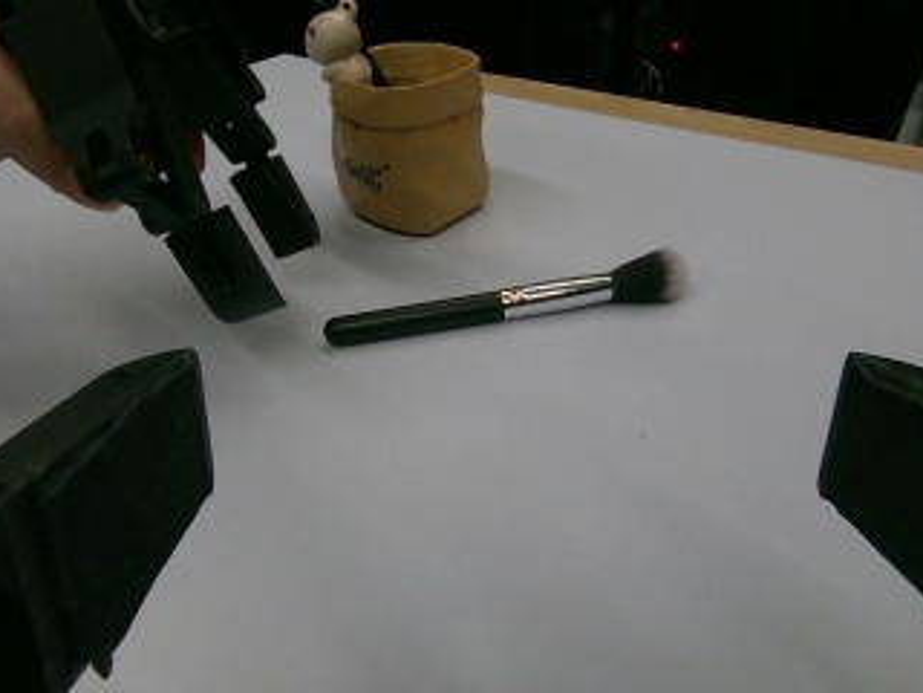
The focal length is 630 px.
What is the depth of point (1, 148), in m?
0.191
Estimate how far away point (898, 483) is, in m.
0.077
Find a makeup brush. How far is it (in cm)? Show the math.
Location: (647, 281)
Opposite edges: (328, 321), (685, 272)
Apparent size = √((685 − 328)² + (321 − 272)²) = 360 px
True size ≈ 14.7 cm
Distance from the camera = focal length × true size / apparent size = 630 × 14.7 / 360 = 25.7 cm
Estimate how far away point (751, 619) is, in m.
0.158
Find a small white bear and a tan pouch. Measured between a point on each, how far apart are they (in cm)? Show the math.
Small white bear: at (333, 33), depth ≈ 29.1 cm
Tan pouch: at (411, 122), depth ≈ 28.9 cm
Difference across the image ≈ 5.6 cm
Depth difference = 29.1 − 28.9 = 0.2 cm
Straight-line distance = √(difference across the image² + depth difference²) = √(5.6² + 0.2²) = 5.6 cm
